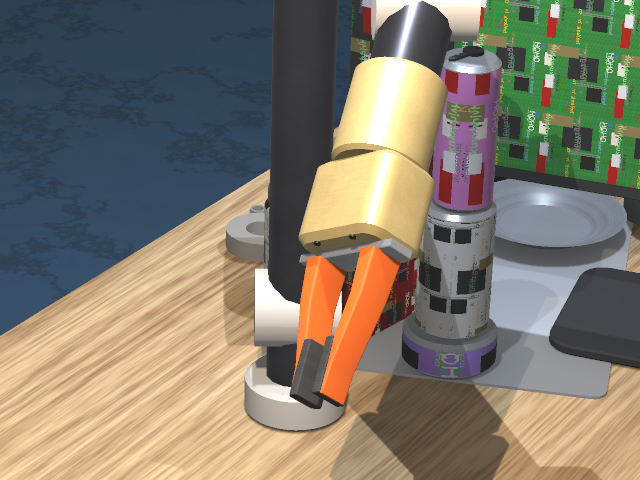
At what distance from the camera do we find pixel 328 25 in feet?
5.32

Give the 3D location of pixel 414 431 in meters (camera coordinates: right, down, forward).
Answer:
(0.080, 0.163, 1.791)

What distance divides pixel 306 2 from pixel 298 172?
149 millimetres

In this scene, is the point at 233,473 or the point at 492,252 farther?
the point at 492,252

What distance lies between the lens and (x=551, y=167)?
1.93 m

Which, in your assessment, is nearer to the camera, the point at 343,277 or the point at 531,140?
the point at 343,277

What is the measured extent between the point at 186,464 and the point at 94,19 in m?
2.81

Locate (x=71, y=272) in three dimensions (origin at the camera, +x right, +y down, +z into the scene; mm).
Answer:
(-401, 53, 3408)

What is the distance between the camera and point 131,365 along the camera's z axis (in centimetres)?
187.9

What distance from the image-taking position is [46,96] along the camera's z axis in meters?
4.07

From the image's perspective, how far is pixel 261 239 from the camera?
6.788 ft

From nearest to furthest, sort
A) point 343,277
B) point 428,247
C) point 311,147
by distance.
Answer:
point 343,277 < point 311,147 < point 428,247

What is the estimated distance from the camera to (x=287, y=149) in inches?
65.84

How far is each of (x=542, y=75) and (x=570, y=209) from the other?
1.027 ft

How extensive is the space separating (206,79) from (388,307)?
89.66 inches

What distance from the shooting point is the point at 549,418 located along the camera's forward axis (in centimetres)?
181.6

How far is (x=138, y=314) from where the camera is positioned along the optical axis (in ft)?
6.44
